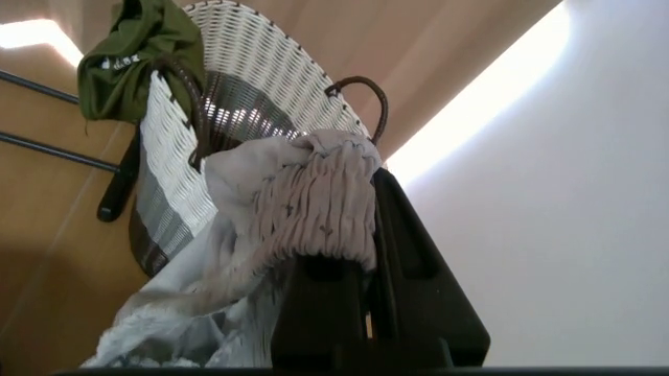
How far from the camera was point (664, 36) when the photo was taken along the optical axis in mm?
595

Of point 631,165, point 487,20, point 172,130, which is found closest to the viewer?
point 172,130

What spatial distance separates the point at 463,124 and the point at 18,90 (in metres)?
1.049

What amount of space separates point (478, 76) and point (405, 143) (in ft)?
0.985

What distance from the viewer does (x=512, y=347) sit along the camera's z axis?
684 millimetres

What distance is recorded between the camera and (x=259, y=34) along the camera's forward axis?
62.7 centimetres

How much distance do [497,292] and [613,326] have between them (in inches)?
8.01

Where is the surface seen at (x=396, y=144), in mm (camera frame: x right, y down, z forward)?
(211, -147, 1111)

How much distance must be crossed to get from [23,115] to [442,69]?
970 mm

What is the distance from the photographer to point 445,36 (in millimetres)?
829

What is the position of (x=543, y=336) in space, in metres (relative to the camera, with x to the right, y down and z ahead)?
(0.407, 0.285, 0.645)

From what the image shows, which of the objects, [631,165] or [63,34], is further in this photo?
[63,34]

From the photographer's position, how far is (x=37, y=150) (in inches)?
26.49

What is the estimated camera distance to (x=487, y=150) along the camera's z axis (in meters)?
0.835

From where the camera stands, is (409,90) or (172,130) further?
(409,90)

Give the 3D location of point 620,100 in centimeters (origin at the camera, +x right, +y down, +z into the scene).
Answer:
(54.0, -16.7, 62.3)

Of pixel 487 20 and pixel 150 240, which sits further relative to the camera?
pixel 487 20

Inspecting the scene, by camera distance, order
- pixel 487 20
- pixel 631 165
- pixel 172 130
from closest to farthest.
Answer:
pixel 172 130
pixel 631 165
pixel 487 20

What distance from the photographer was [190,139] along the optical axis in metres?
0.387

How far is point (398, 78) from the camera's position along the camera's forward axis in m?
0.943

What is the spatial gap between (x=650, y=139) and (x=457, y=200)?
399 mm

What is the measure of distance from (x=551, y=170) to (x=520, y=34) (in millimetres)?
334

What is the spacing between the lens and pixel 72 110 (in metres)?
0.746
